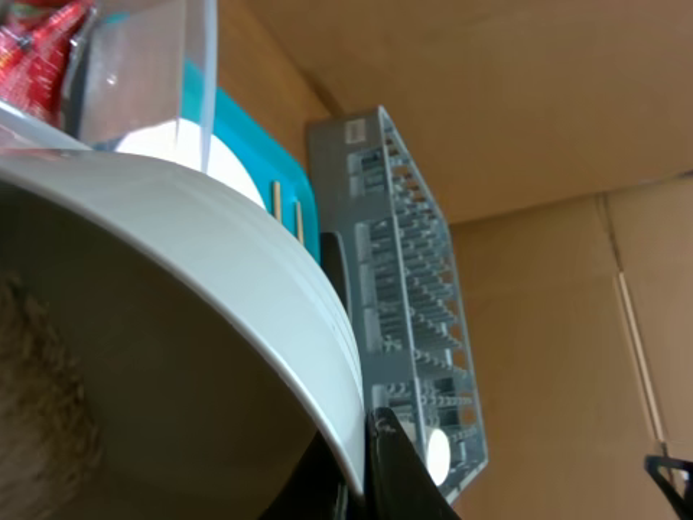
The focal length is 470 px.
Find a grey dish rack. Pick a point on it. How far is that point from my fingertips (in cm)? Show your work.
Where the fingertips would meet: at (358, 427), depth ≈ 9.5 cm
Grey dish rack: at (387, 253), depth ≈ 54.4 cm
Forward = object depth − fingertip depth = 54.4 − 9.5 = 44.9 cm
Right of the fingertips ≈ 3.0 cm
Down from the fingertips ≈ -4.3 cm
Distance = √(forward² + right² + down²) = √(44.9² + 3.0² + (-4.3)²) = 45.2 cm
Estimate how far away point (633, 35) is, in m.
0.635
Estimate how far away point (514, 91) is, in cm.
73.0
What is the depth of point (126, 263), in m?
0.114
